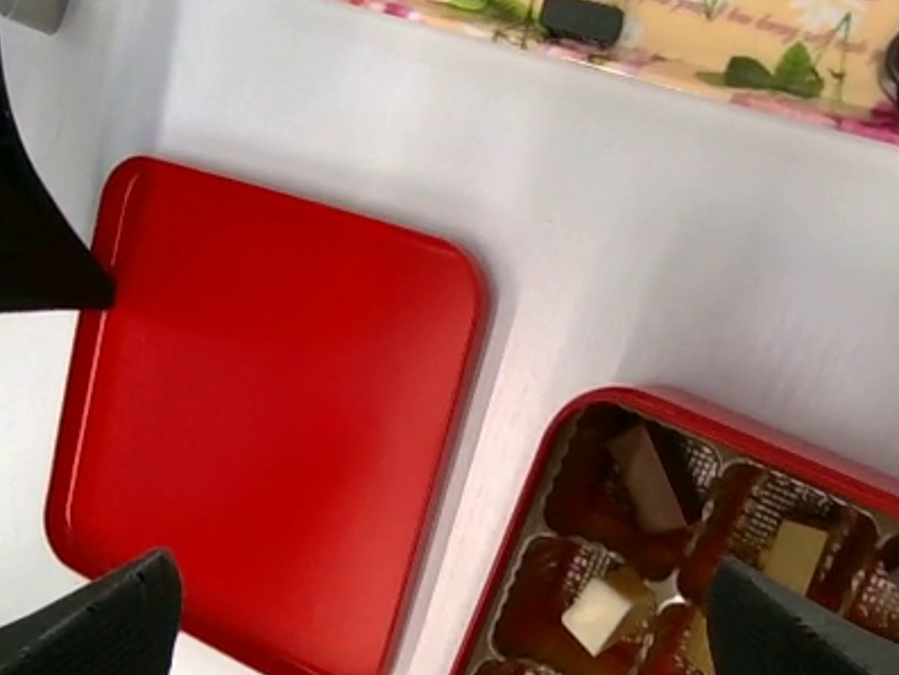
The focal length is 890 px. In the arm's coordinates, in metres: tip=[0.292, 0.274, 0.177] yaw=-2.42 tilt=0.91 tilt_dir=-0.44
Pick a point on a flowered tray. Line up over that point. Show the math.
Flowered tray: at (777, 21)
Spot straight below the gripper: (649, 507)
Offset right in the picture: about 0.032 m
Offset up in the picture: about 0.145 m
Picture right, in the arm's axes = (cos(yaw), sin(yaw)) = (cos(-2.42), sin(-2.42)) = (-0.751, -0.661)
Picture up, in the arm's axes = (-sin(yaw), cos(yaw)) = (0.661, -0.751)
Move = offset right * picture right + offset up * picture up = 0.032 * (-0.751, -0.661) + 0.145 * (0.661, -0.751) = (0.072, -0.130) m
Goal = tip + move = (0.292, 0.274) + (0.072, -0.130) = (0.364, 0.144) m
Length of the move = sqrt(0.072^2 + (-0.130)^2) = 0.149 m
Lined up before the move (within 0.02 m)? 0.149 >= 0.02, so no
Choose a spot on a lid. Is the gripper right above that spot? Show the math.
Lid: at (263, 395)
Spot straight below the gripper: (649, 507)
Offset right in the picture: about -0.163 m
Offset up in the picture: about 0.034 m
Picture right, in the arm's axes = (cos(yaw), sin(yaw)) = (cos(-2.42), sin(-2.42)) = (-0.751, -0.661)
Picture up, in the arm's axes = (-sin(yaw), cos(yaw)) = (0.661, -0.751)
Move = offset right * picture right + offset up * picture up = -0.163 * (-0.751, -0.661) + 0.034 * (0.661, -0.751) = (0.145, 0.082) m
Goal = tip + move = (0.292, 0.274) + (0.145, 0.082) = (0.437, 0.356) m
Length of the move = sqrt(0.145^2 + 0.082^2) = 0.167 m
Lined up (within 0.02 m)? 0.167 >= 0.02, so no
